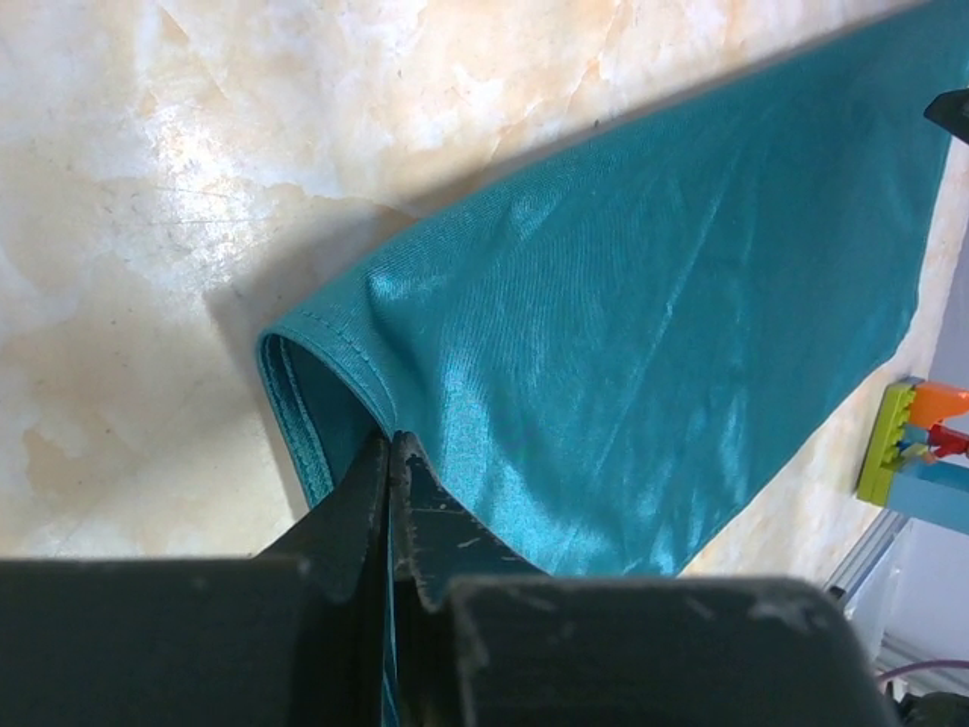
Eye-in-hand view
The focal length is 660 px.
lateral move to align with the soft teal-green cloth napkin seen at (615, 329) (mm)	right: 81
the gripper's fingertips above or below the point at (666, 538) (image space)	above
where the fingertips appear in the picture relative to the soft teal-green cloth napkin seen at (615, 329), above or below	below
